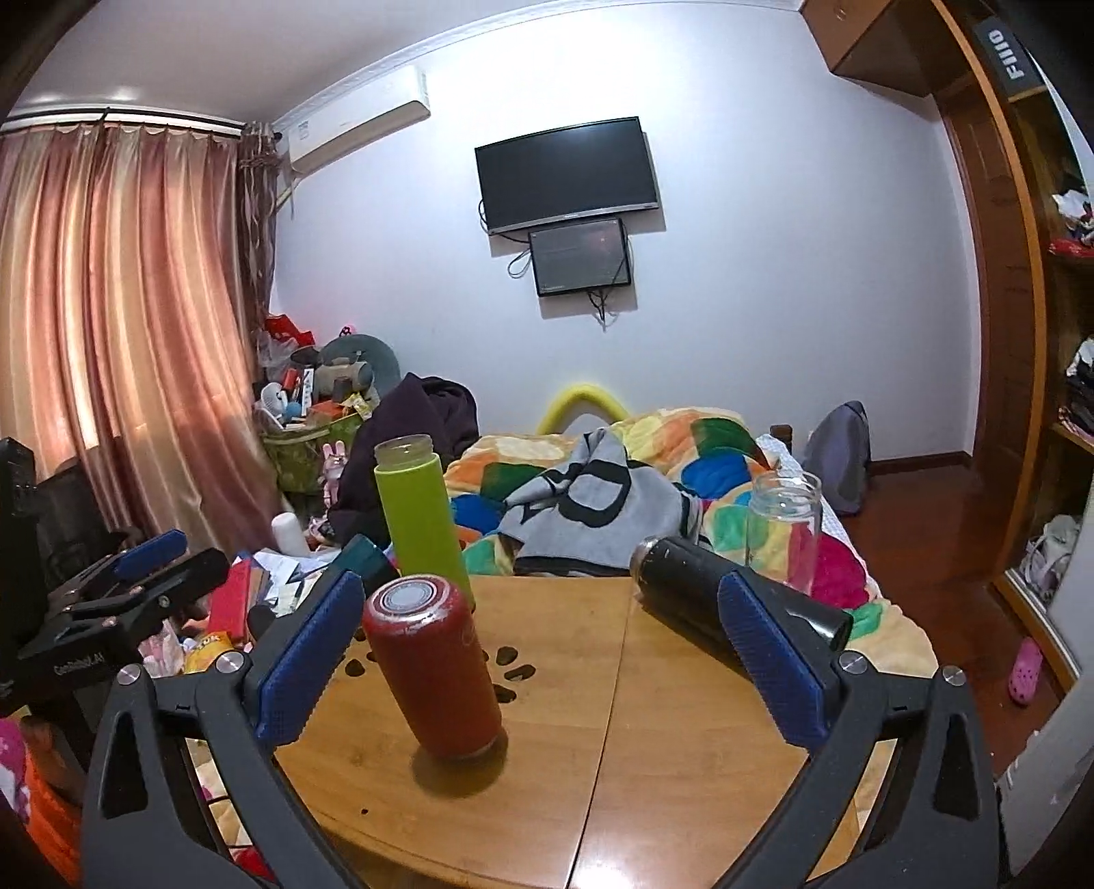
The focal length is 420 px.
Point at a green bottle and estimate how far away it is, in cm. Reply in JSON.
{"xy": [408, 467], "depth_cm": 34.9}
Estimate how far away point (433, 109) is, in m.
1.51
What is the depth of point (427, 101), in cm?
146.5
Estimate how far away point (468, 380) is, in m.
1.96
